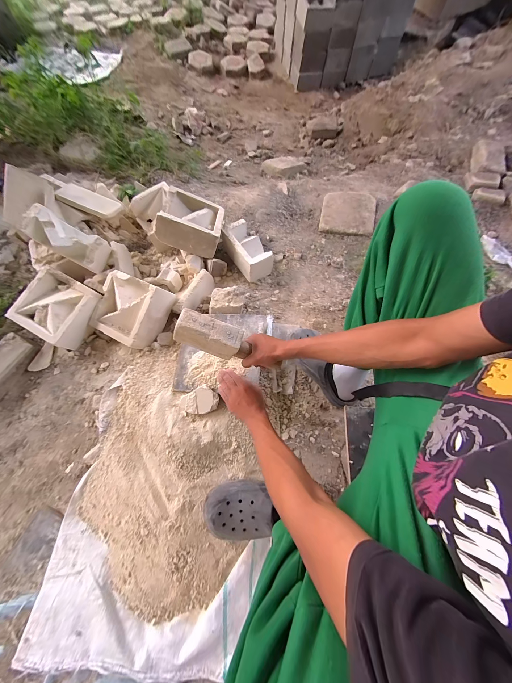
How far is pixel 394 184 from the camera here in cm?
103.4

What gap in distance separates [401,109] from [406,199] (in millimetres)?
1449

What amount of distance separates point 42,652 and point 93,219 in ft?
3.919

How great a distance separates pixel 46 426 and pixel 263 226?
0.999 m

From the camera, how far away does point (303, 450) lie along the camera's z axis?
621 millimetres

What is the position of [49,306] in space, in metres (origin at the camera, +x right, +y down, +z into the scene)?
(-0.630, -0.105, 0.679)

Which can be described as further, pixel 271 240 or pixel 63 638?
pixel 271 240

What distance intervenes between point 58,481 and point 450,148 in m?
2.028

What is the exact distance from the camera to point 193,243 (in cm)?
75.5

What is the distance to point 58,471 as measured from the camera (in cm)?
61.3

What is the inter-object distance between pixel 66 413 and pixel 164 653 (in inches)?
23.71

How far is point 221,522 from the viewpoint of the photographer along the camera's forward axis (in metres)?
0.475

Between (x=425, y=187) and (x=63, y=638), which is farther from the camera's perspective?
(x=63, y=638)

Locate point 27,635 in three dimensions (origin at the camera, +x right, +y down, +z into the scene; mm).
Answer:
(-483, 623, 473)

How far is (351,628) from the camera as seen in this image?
6.74 inches

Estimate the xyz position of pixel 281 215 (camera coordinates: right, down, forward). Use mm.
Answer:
(110, -542, 958)

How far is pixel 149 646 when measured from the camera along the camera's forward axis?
0.468 meters

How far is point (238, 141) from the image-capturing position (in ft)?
4.997

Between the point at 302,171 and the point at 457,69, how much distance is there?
98.9cm

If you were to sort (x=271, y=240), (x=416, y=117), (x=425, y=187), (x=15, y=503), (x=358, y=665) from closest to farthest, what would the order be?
(x=358, y=665) → (x=425, y=187) → (x=15, y=503) → (x=271, y=240) → (x=416, y=117)

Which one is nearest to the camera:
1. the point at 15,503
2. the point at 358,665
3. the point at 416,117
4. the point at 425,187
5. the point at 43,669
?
the point at 358,665

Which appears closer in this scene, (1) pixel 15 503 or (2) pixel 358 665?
(2) pixel 358 665

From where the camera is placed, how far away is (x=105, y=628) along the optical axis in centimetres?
47.6
